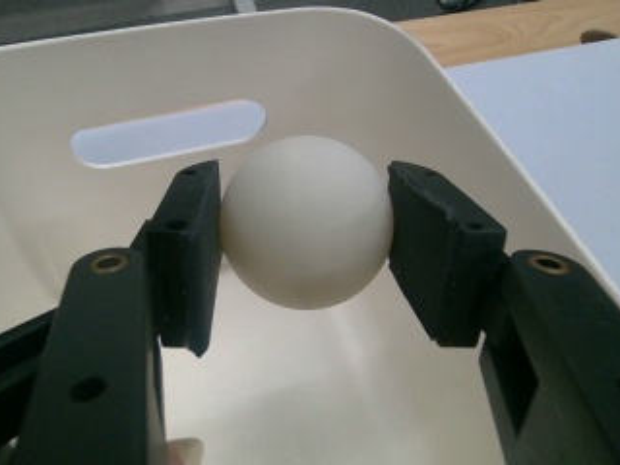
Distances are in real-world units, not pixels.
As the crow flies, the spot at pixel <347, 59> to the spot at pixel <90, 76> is 0.097 m.
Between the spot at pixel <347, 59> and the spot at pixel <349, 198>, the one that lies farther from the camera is the spot at pixel <347, 59>.
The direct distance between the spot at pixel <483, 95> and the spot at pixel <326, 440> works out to 0.304 m.
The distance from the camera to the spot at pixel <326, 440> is 0.211 m.
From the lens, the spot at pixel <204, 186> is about 0.098 m away.
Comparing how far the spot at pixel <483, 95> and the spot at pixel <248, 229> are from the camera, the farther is the spot at pixel <483, 95>.
